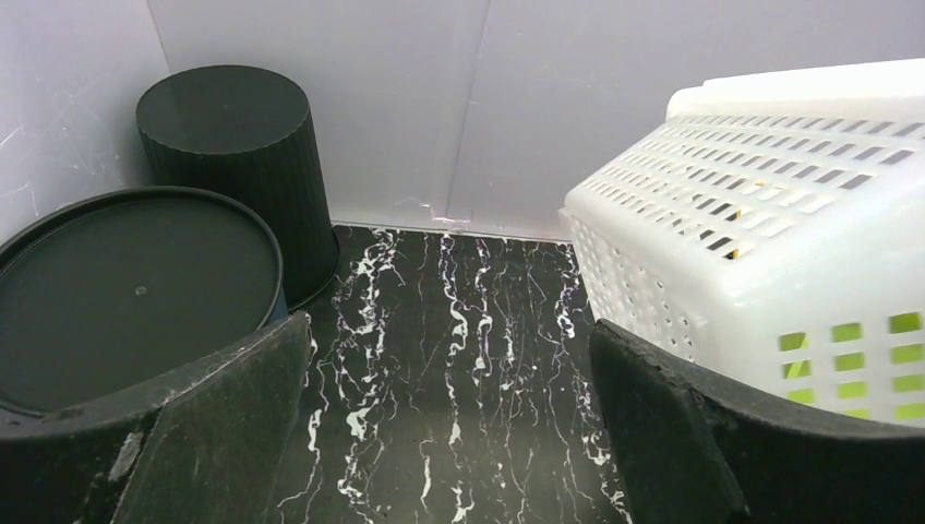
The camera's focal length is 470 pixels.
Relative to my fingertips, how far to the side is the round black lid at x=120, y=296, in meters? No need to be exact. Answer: Left: 0.28 meters
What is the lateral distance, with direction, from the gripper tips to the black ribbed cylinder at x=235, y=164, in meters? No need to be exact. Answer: Left: 0.23 meters
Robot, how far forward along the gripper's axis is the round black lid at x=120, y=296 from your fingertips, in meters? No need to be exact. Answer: 0.15 meters
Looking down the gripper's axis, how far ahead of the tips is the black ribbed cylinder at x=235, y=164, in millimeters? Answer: 317 millimeters
